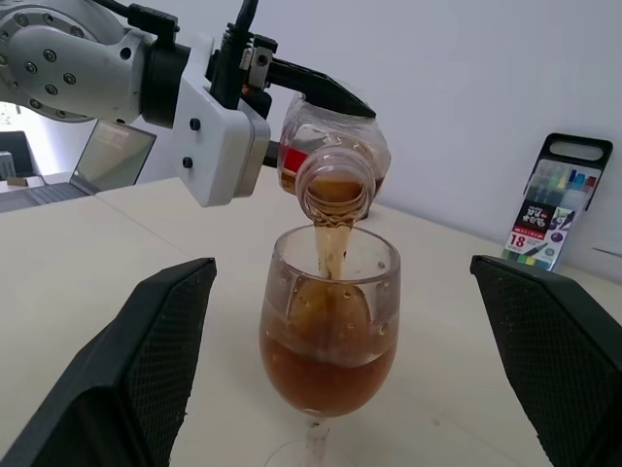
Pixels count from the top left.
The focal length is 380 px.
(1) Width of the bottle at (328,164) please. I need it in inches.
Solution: The bottle at (328,164): about 2.0 inches.
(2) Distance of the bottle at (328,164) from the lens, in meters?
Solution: I'd say 0.163 meters.
